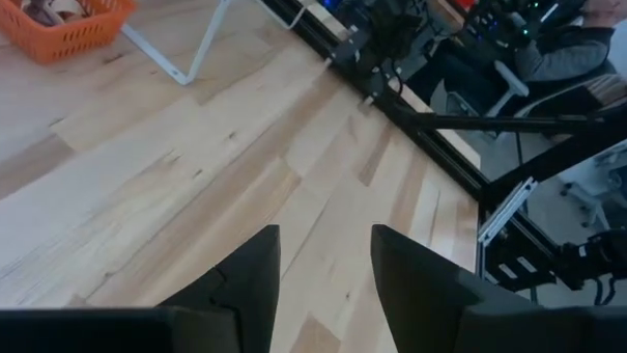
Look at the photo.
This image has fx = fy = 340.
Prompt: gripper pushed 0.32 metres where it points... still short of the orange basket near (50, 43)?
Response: No

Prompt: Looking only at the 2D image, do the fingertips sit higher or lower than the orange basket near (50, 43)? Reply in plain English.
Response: In the 2D image, the fingertips appear lower than the orange basket near (50, 43).

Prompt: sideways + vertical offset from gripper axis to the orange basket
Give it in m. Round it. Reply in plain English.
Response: Move the gripper 0.24 metres left and 0.07 metres up.

